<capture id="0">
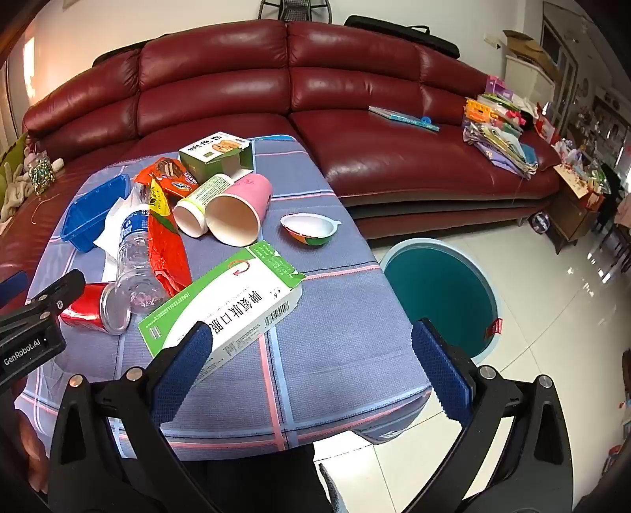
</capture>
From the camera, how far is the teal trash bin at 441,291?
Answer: 433 millimeters
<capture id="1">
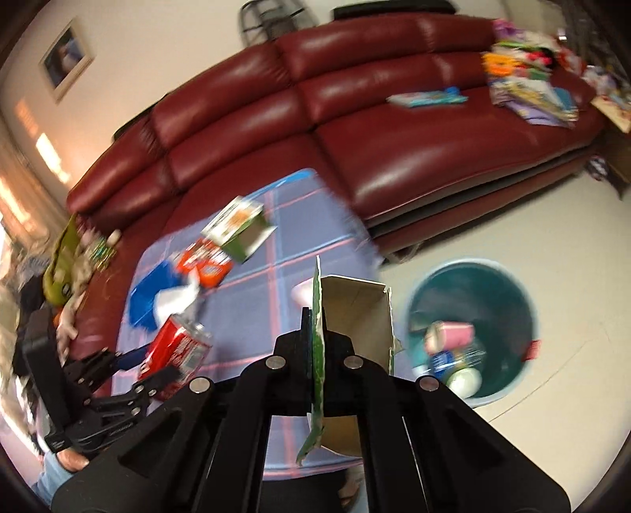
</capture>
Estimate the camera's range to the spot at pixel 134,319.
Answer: 396 millimeters
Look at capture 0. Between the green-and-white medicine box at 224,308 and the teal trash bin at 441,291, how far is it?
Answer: 409 millimeters
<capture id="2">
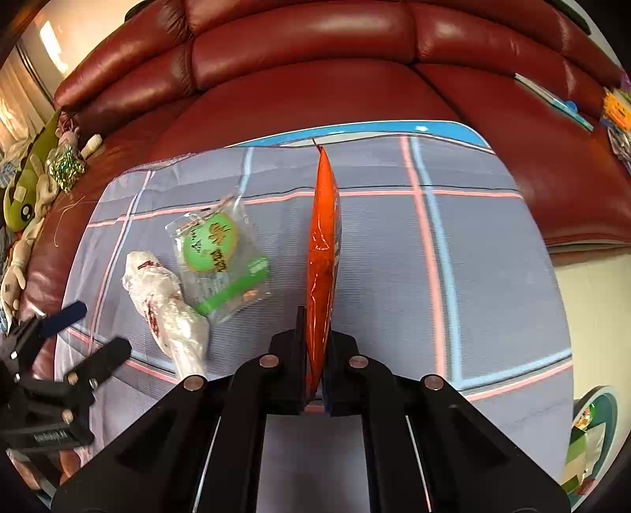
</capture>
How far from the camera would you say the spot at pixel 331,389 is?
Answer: 72 millimeters
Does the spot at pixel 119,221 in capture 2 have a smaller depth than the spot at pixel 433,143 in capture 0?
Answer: yes
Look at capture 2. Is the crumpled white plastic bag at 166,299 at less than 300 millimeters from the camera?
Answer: yes
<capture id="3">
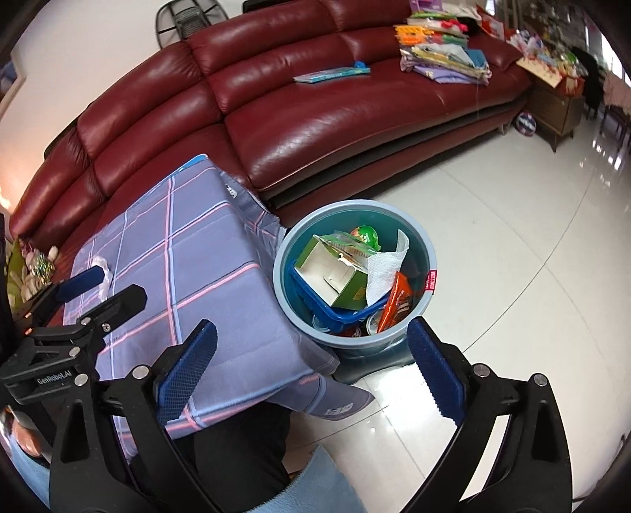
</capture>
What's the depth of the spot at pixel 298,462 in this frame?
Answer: 505 millimeters
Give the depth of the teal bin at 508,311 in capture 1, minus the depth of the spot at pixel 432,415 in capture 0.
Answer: -241 millimeters
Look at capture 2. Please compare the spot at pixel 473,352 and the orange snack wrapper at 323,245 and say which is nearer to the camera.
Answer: the orange snack wrapper at 323,245
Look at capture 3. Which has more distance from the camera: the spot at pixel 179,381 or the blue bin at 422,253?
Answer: the blue bin at 422,253
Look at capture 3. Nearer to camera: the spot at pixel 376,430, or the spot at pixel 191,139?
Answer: the spot at pixel 376,430
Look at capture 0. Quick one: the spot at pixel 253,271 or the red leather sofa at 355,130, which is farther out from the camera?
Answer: the red leather sofa at 355,130
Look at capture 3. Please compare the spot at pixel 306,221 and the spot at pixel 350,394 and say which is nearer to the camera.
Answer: the spot at pixel 350,394
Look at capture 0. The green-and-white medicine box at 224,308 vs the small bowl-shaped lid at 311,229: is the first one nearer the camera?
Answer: yes
